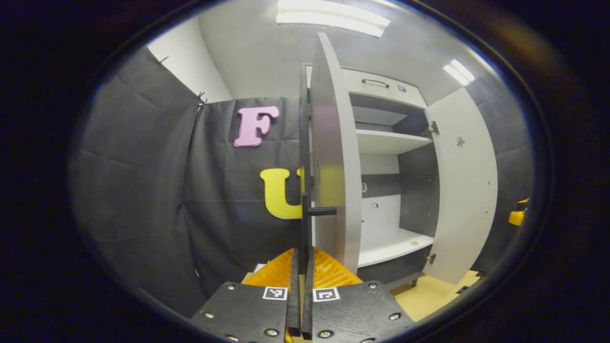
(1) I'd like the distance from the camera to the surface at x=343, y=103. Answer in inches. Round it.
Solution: About 4 inches from the camera.
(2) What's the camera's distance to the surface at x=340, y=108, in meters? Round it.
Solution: Around 0.10 meters.
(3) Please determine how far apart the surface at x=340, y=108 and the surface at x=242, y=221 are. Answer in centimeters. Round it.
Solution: Approximately 53 centimeters.
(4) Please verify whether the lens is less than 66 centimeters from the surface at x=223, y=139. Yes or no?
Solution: Yes.
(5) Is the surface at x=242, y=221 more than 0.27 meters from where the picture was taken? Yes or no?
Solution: Yes.
